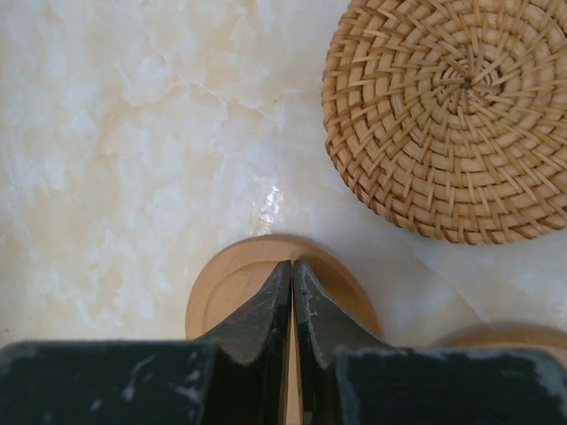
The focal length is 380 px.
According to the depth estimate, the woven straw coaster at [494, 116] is 0.120 metres from the camera.
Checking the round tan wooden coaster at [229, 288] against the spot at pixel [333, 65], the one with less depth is the spot at pixel [333, 65].
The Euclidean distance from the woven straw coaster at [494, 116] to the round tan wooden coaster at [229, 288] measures 0.125 metres.
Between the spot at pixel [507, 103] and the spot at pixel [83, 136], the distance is 0.201 metres.
